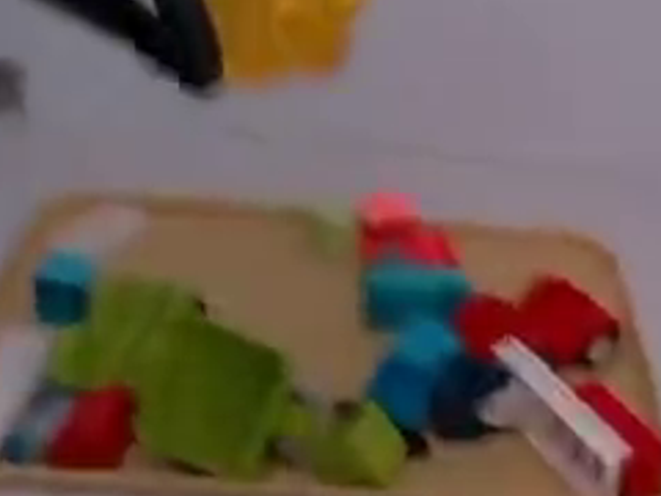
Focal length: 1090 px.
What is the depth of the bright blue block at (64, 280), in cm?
60.9
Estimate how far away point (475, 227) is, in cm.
75.2
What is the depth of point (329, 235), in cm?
70.0
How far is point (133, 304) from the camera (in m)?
0.592
